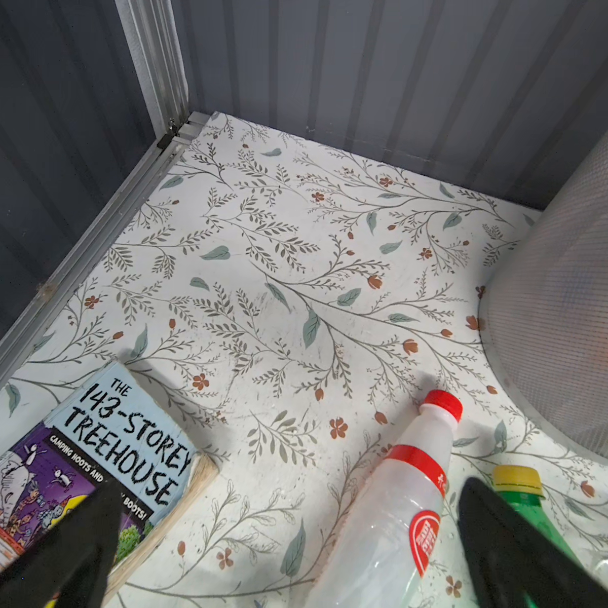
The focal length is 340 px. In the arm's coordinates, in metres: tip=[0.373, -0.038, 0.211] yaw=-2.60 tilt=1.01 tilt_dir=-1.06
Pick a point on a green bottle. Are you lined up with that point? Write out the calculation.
Green bottle: at (516, 480)
Spot straight below the gripper: (272, 518)
Offset right in the picture: about 0.175 m
Offset up in the picture: about 0.019 m
Picture right, in the arm's axes = (cos(yaw), sin(yaw)) = (cos(-2.60), sin(-2.60)) = (-0.857, -0.516)
Picture up, in the arm's axes = (-sin(yaw), cos(yaw)) = (0.516, -0.857)
Move = offset right * picture right + offset up * picture up = 0.175 * (-0.857, -0.516) + 0.019 * (0.516, -0.857) = (-0.140, -0.107) m
Goal = tip + move = (0.373, -0.038) + (-0.140, -0.107) = (0.233, -0.145) m
Distance to move = sqrt((-0.140)^2 + (-0.107)^2) = 0.176 m
Lined up (within 0.02 m)? 0.176 >= 0.02, so no
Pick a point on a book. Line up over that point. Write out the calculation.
Book: at (107, 438)
Spot straight below the gripper: (272, 518)
Offset right in the picture: about -0.128 m
Offset up in the picture: about 0.050 m
Picture right, in the arm's axes = (cos(yaw), sin(yaw)) = (cos(-2.60), sin(-2.60)) = (-0.857, -0.516)
Picture up, in the arm's axes = (-sin(yaw), cos(yaw)) = (0.516, -0.857)
Move = offset right * picture right + offset up * picture up = -0.128 * (-0.857, -0.516) + 0.050 * (0.516, -0.857) = (0.135, 0.023) m
Goal = tip + move = (0.373, -0.038) + (0.135, 0.023) = (0.508, -0.015) m
Distance to move = sqrt(0.135^2 + 0.023^2) = 0.137 m
Lined up before moving (within 0.02 m)? 0.137 >= 0.02, so no
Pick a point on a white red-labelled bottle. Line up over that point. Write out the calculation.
White red-labelled bottle: at (377, 562)
Spot straight below the gripper: (272, 518)
Offset right in the picture: about 0.064 m
Offset up in the picture: about -0.025 m
Picture right, in the arm's axes = (cos(yaw), sin(yaw)) = (cos(-2.60), sin(-2.60)) = (-0.857, -0.516)
Picture up, in the arm's axes = (-sin(yaw), cos(yaw)) = (0.516, -0.857)
Move = offset right * picture right + offset up * picture up = 0.064 * (-0.857, -0.516) + (-0.025) * (0.516, -0.857) = (-0.068, -0.012) m
Goal = tip + move = (0.373, -0.038) + (-0.068, -0.012) = (0.305, -0.050) m
Distance to move = sqrt((-0.068)^2 + (-0.012)^2) = 0.069 m
Lined up before moving (within 0.02 m)? 0.069 >= 0.02, so no
